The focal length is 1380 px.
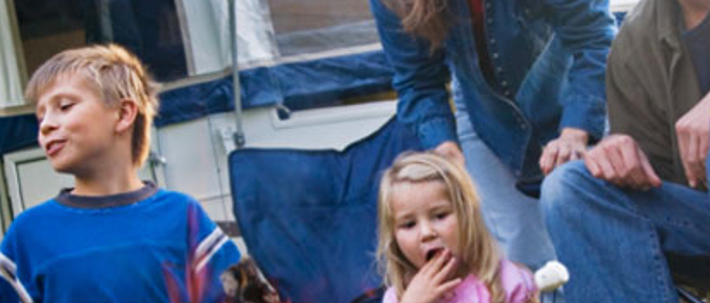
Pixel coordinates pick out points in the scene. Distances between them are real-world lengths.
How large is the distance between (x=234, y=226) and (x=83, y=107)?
713 millimetres

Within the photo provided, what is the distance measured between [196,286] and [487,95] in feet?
2.75

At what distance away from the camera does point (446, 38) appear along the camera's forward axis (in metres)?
3.30

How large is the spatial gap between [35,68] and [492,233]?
131cm

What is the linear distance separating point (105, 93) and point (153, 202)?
0.85ft

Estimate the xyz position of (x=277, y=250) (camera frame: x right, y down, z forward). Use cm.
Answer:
(-19, 25, 348)

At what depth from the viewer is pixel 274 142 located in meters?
3.71

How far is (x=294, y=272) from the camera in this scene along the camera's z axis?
3445 mm

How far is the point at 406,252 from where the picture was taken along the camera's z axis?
292 cm

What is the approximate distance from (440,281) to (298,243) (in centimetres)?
75

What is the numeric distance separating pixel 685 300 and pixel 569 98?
544 mm

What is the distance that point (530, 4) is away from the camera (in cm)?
318

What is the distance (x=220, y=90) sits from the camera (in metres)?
3.71

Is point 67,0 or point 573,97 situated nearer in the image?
point 573,97

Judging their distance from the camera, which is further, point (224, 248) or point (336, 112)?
point (336, 112)

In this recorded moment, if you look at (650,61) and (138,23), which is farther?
(138,23)

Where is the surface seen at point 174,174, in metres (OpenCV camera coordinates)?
(-0.46, 0.06, 3.49)

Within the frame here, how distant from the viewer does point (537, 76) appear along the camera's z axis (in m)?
3.19

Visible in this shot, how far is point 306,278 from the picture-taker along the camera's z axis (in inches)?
135

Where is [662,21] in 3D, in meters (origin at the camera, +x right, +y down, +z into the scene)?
(0.65, -0.27, 2.90)

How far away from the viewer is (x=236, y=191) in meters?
3.56
